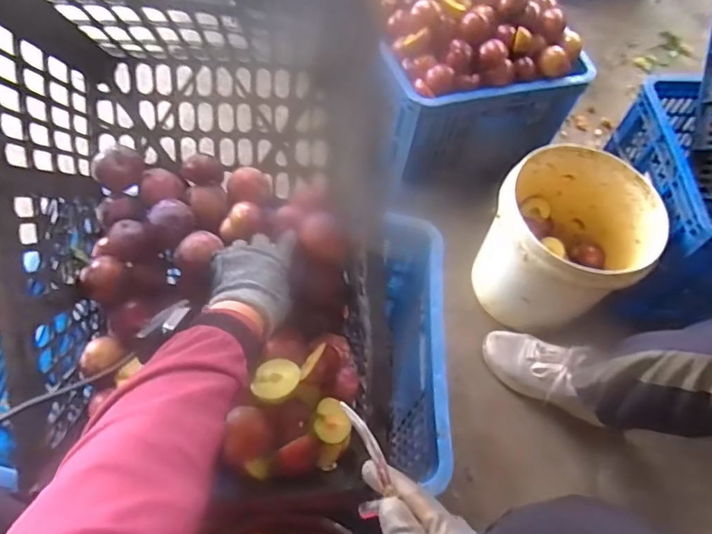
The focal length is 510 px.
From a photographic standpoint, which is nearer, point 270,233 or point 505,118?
point 270,233

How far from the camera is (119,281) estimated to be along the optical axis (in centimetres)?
61.2

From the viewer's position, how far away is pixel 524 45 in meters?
0.895

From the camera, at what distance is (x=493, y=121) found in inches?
34.74

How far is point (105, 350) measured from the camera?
1.932 feet

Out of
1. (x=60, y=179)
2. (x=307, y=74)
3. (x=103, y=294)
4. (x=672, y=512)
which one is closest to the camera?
(x=60, y=179)

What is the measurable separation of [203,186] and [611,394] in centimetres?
61.6

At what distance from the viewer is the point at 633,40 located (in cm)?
160.7

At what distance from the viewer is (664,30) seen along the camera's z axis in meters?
1.544

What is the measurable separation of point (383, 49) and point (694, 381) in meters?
0.657

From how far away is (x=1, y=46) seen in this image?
0.448 m

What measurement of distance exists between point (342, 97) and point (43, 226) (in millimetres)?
569

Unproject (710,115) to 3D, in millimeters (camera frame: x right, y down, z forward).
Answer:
(629, -268, 924)

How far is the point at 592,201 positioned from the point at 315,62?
22.82 inches

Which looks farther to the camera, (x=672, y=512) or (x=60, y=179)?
(x=672, y=512)

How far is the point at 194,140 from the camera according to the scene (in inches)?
26.24

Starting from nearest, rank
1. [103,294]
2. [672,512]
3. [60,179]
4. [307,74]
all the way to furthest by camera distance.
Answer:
[60,179]
[103,294]
[307,74]
[672,512]

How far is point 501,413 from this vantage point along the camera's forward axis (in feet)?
3.093

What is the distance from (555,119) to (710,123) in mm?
256

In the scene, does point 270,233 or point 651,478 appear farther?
point 651,478

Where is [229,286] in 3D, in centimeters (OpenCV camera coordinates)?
(-12.9, 2.0, 50.9)

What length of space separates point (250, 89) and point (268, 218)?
0.183m

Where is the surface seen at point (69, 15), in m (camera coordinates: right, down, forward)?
(-0.292, -0.256, 0.513)
